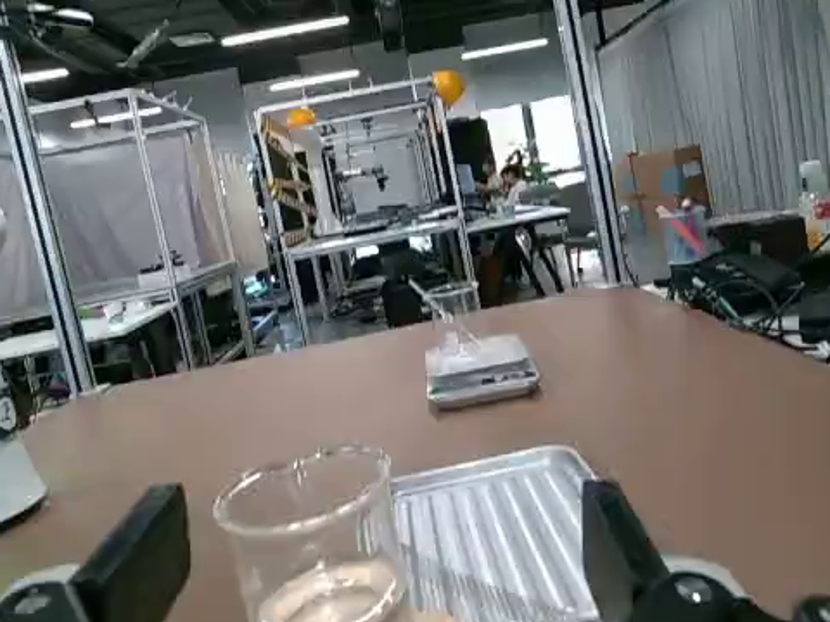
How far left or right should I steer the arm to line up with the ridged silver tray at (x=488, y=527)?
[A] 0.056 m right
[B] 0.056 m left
A
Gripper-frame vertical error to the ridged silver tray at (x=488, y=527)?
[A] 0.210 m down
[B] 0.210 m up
A
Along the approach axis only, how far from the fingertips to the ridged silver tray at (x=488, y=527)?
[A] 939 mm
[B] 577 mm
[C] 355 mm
C
